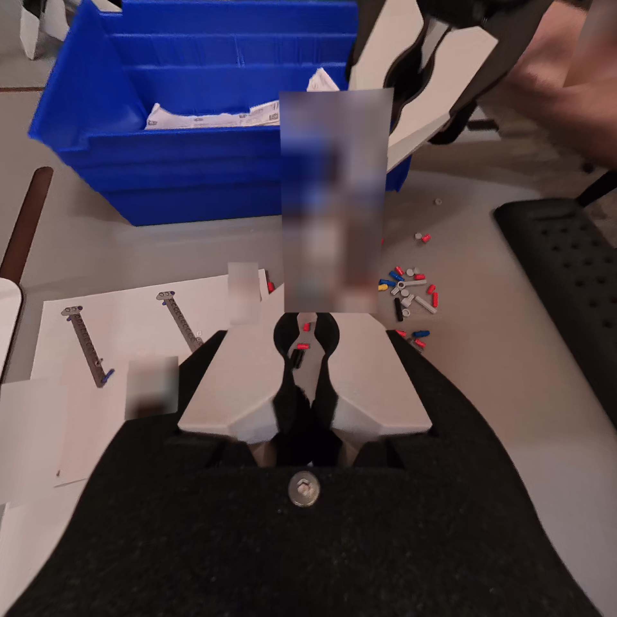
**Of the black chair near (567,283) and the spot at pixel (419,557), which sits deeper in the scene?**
the black chair near (567,283)

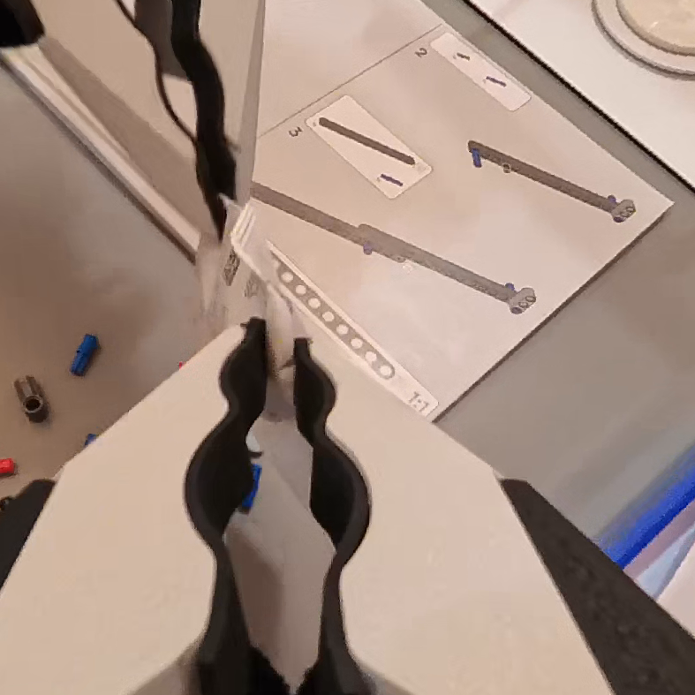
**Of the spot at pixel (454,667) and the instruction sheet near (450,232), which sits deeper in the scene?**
the instruction sheet near (450,232)

